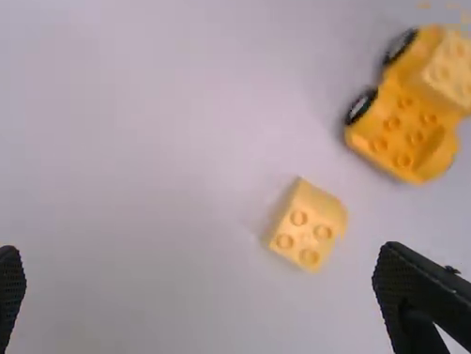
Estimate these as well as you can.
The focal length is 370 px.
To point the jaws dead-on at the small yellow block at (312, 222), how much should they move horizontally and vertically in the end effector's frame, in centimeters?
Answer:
6.3 centimeters to the right, then 6.2 centimeters down
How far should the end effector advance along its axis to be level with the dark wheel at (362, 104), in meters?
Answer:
approximately 0.131 meters
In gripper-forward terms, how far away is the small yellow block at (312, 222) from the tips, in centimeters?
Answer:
approximately 9.1 centimeters
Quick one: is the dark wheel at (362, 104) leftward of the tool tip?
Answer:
no
